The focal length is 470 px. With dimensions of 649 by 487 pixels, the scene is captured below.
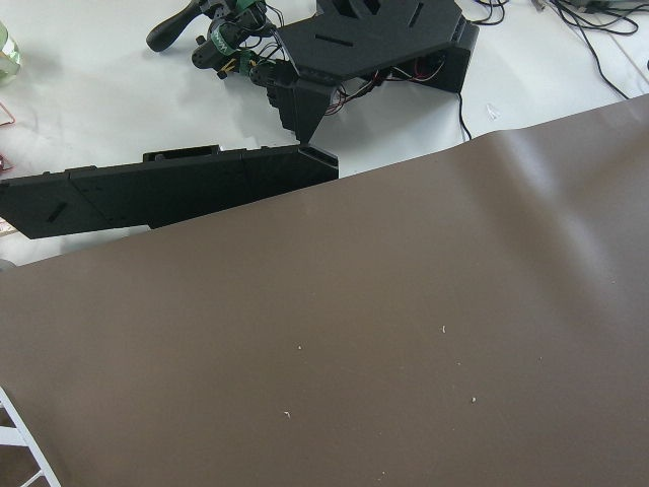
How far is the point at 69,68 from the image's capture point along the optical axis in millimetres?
777

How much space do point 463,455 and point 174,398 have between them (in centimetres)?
27.7

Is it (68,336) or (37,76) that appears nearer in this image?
(68,336)

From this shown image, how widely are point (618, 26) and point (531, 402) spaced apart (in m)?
0.72

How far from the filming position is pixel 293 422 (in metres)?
0.45

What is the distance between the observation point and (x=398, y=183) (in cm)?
55.6

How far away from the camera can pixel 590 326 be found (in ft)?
1.58

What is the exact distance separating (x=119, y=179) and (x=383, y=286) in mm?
311

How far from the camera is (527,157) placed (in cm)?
56.9

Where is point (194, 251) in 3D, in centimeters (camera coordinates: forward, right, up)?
(52.1, -14.4, -0.5)

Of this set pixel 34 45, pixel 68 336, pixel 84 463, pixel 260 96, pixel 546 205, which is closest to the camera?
pixel 84 463

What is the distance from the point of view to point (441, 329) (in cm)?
48.2

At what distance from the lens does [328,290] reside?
0.50 metres

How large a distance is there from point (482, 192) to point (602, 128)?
0.19 metres

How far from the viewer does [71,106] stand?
0.74 m

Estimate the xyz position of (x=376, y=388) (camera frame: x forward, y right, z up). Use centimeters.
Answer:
(45.8, 5.0, -13.8)

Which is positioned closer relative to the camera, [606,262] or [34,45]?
[606,262]

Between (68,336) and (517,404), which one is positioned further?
(68,336)

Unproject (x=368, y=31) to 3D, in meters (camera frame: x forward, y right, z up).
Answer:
(0.628, 0.058, 0.285)

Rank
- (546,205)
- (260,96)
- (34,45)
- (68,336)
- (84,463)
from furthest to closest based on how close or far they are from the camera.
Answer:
(34,45) > (260,96) > (546,205) > (68,336) > (84,463)

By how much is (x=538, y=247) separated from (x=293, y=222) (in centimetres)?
27.3

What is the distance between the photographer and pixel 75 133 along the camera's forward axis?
2.365 ft

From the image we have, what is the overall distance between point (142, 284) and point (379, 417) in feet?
0.92
